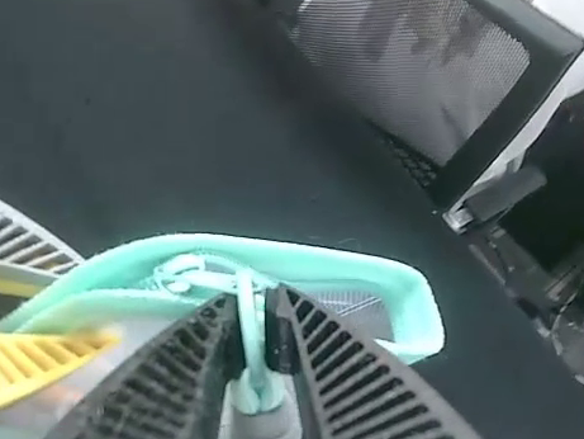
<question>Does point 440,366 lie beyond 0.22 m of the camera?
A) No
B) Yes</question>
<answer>B</answer>
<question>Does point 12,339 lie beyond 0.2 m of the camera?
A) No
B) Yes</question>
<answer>A</answer>
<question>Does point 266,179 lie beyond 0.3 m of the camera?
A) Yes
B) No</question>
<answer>A</answer>
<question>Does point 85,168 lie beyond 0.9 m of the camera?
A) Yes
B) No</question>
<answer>B</answer>
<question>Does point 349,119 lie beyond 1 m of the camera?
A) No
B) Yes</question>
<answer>A</answer>
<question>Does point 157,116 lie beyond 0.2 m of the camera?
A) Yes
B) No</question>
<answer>A</answer>
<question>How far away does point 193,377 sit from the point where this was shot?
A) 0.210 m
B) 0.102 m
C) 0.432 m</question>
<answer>B</answer>
